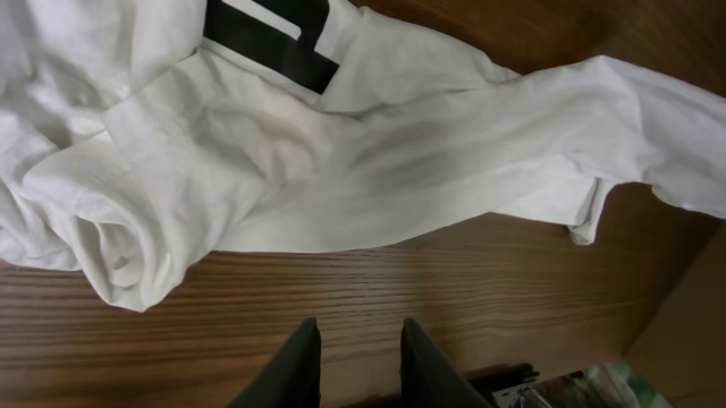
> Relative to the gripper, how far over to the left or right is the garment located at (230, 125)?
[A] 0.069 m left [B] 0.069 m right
[A] 0.069 m left
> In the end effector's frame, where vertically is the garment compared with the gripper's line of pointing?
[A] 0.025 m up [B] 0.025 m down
[A] 0.025 m up
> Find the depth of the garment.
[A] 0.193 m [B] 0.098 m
[A] 0.193 m
